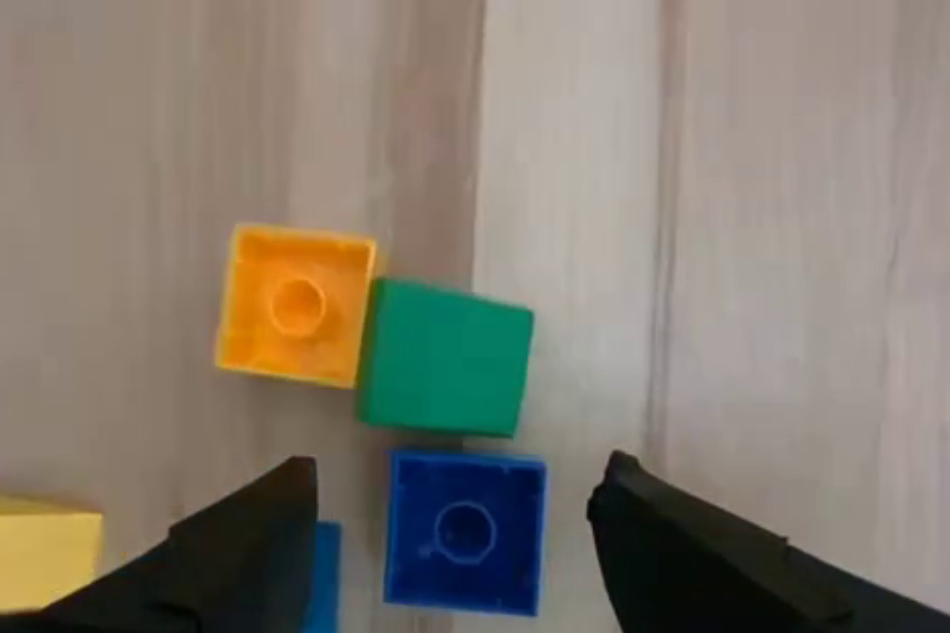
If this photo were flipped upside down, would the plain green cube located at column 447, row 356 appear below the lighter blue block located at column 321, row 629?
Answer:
yes
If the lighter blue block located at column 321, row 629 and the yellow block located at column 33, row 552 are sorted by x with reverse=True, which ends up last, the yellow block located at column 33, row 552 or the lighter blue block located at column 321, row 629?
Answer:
the yellow block
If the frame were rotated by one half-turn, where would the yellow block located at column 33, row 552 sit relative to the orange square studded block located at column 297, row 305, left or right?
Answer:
right
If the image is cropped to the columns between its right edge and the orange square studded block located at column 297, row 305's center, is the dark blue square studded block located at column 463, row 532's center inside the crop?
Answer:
yes
